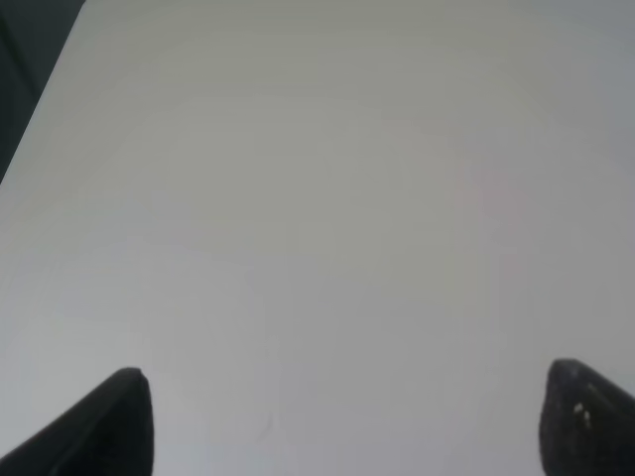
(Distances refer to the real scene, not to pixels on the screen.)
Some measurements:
The straight-line distance between the spot at pixel (169, 86) and the spot at pixel (504, 54) is 32cm.
Relative to the camera, the spot at pixel (241, 433) sits at a depth of 37cm.
Looking through the camera, the spot at pixel (504, 54) is about 59cm away.
Of the spot at pixel (169, 86) and the spot at pixel (100, 293), the more remote from the camera is the spot at pixel (169, 86).
The image puts the spot at pixel (172, 170) at a depth of 50cm.
